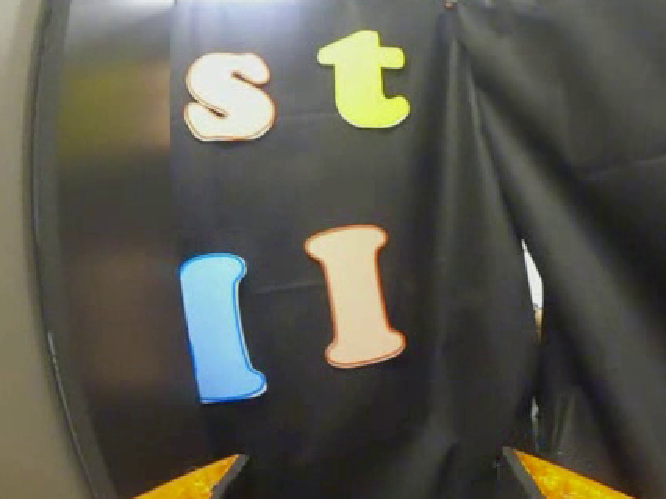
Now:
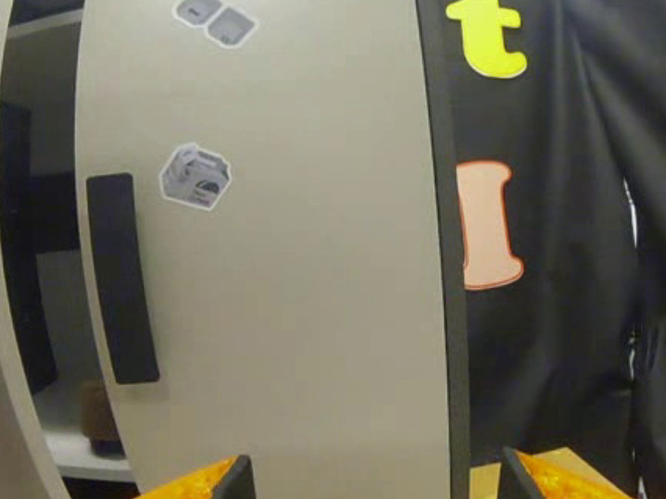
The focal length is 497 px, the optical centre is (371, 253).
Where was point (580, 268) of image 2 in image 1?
[472, 338]
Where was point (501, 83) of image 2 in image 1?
[378, 134]
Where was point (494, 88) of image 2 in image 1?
[371, 140]
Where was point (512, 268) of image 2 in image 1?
[390, 343]
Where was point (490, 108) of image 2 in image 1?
[365, 164]
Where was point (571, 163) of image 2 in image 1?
[462, 221]
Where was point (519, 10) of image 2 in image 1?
[403, 47]
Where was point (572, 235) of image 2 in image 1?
[464, 302]
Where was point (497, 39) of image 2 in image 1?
[376, 84]
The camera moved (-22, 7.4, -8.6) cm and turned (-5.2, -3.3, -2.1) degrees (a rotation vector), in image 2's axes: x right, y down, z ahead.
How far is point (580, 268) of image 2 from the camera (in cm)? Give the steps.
In image 1: (472, 338)
Lens distortion: too large to triangulate
Estimated depth ≈ 107.6 cm
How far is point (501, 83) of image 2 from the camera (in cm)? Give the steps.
In image 1: (378, 134)
Lens distortion: too large to triangulate
Estimated depth ≈ 107.5 cm
